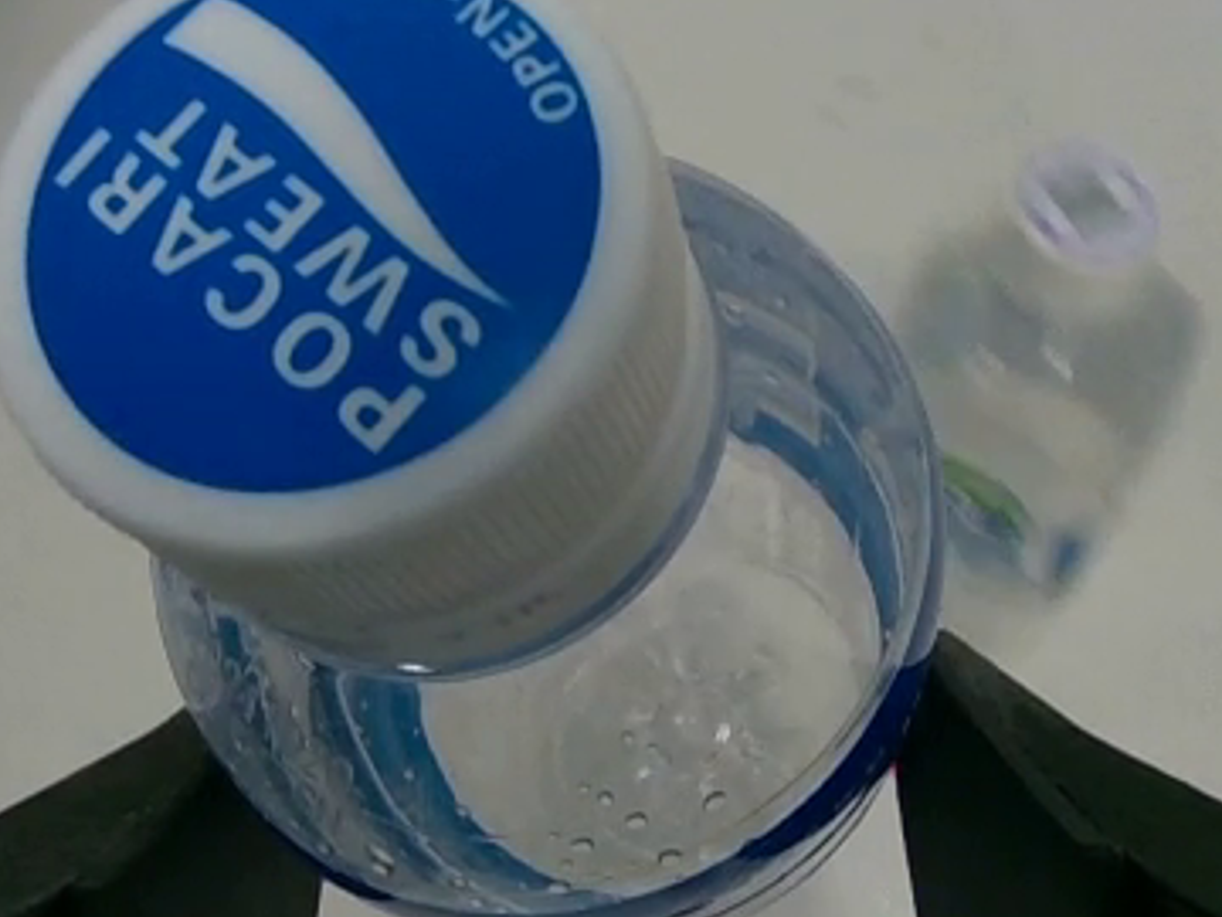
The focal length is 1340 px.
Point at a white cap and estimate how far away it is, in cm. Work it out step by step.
Position in the image: (351, 317)
Endpoints: (185, 564), (565, 10)
Span in pixels = sqrt((565 - 185)^2 + (564 - 10)^2) = 672 px
Actual span ≈ 3.8 cm
Depth = focal length * actual span / span in pixels = 1340 * 3.8 / 672 = 7.6 cm
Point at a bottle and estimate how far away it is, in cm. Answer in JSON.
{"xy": [517, 460], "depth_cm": 6.9}
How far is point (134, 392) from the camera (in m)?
0.071
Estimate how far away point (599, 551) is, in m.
0.084
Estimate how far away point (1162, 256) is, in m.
0.479
